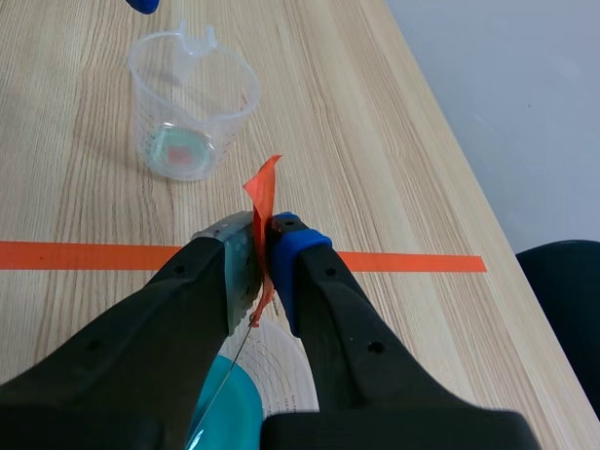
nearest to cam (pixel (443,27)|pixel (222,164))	Pixel (222,164).
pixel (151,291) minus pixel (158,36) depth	-7.8 inches.
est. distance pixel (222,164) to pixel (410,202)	8.6 inches.
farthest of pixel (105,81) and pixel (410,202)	Pixel (410,202).
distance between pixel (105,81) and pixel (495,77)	30.1 inches.
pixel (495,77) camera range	31.3 inches.
